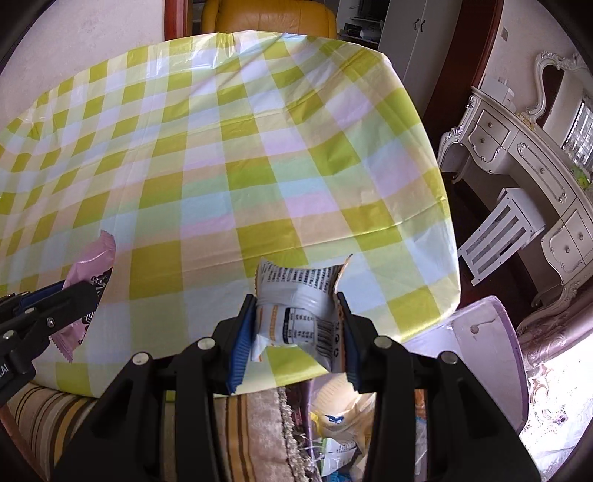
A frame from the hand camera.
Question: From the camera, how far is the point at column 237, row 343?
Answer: 80 mm

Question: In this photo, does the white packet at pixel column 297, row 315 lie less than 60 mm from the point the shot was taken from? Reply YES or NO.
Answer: NO

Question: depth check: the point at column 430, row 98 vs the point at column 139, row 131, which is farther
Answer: The point at column 430, row 98

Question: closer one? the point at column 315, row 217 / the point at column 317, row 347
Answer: The point at column 317, row 347

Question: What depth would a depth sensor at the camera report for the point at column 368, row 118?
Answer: 257 mm

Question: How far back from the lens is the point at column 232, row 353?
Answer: 73 mm

